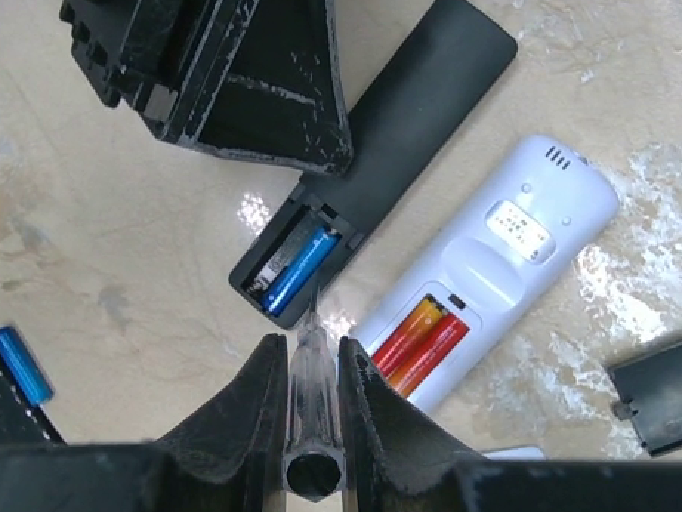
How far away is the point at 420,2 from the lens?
24.1cm

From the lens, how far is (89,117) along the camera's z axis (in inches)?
10.84

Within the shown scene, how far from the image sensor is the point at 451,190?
242mm

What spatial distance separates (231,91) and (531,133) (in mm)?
123

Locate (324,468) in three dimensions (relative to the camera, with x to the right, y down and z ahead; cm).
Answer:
(-0.3, 3.8, 10.3)

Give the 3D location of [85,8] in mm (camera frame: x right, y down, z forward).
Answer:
(-74, -71, 167)

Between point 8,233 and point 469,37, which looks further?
point 8,233

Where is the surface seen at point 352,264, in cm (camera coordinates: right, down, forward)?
(0.5, 0.4, 25.2)

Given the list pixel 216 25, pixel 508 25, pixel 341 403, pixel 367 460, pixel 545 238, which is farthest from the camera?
pixel 508 25

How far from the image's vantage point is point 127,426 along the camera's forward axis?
0.916 feet

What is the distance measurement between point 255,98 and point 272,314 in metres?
0.098

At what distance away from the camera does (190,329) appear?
0.885 feet

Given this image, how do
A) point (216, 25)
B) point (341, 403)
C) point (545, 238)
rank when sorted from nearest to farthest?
point (341, 403) < point (216, 25) < point (545, 238)

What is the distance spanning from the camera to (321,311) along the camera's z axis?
25.6 centimetres

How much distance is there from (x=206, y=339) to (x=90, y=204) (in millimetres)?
87

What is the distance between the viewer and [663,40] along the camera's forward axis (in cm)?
22.4

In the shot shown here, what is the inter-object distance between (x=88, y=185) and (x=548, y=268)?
21.1 centimetres

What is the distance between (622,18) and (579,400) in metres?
0.149

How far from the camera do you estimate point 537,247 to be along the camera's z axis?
0.216 m

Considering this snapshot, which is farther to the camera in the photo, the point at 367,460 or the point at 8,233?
the point at 8,233

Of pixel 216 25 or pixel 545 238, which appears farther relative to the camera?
pixel 545 238

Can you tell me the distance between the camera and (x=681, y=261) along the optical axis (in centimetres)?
22.6
